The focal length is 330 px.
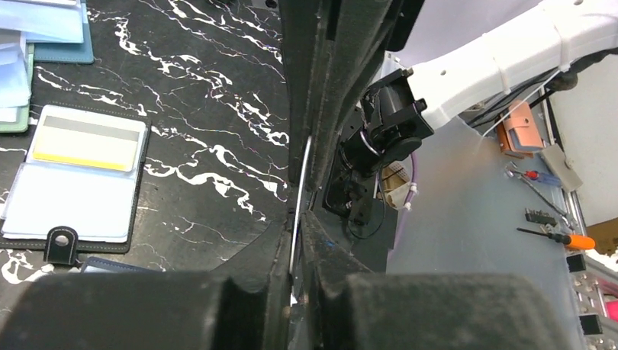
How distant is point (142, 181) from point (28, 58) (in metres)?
0.183

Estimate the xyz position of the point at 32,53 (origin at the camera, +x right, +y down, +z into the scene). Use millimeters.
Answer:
(-304, -133, 351)

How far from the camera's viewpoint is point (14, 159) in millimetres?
305

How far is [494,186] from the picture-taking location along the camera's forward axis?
2.044ft

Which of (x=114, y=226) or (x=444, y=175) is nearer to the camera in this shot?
(x=114, y=226)

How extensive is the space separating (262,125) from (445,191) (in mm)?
324

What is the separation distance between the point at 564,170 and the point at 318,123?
83.8 cm

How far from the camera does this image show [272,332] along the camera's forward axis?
6.9 cm

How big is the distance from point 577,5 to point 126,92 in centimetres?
47.4

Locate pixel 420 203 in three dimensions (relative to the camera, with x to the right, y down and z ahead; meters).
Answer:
(0.174, 0.044, 0.517)

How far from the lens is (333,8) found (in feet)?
0.355

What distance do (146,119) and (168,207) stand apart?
111 mm

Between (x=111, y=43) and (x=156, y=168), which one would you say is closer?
(x=156, y=168)

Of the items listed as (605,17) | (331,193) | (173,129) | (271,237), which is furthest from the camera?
(331,193)

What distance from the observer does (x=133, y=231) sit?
1.061 feet

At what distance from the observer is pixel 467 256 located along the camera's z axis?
1.674ft

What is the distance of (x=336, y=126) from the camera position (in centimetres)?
12.7

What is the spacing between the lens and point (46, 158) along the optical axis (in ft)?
1.010

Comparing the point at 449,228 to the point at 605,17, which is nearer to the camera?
the point at 605,17

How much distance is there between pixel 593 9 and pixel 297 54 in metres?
0.331

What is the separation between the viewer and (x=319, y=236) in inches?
4.18

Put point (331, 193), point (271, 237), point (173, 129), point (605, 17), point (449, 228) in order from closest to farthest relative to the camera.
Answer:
point (271, 237) → point (605, 17) → point (173, 129) → point (331, 193) → point (449, 228)

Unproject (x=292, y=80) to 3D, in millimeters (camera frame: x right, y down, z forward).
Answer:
(-6, -34, 118)
